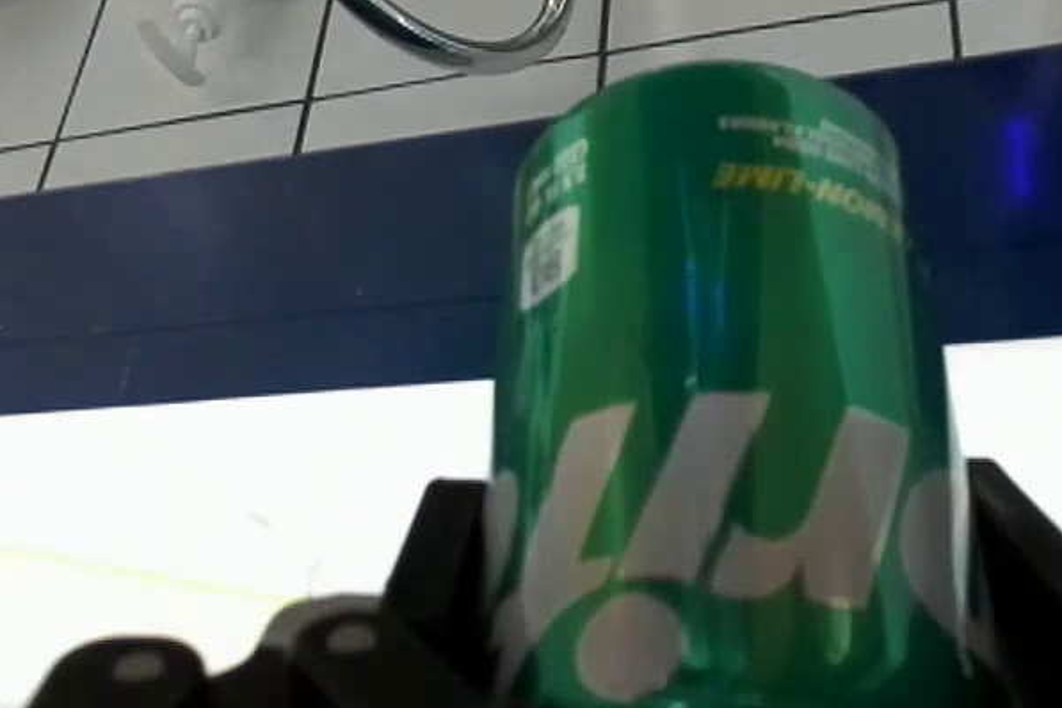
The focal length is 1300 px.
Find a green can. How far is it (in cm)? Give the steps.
Location: (710, 301)
Edges: (486, 505), (949, 416)
Size in pixels = sqrt((949 - 486)^2 + (505 - 416)^2) = 471 px
Actual size: about 5.1 cm
Distance = focal length * actual size / size in pixels = 1300 * 5.1 / 471 = 14.1 cm
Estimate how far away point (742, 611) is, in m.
0.121
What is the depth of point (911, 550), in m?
0.128
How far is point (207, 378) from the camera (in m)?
0.304
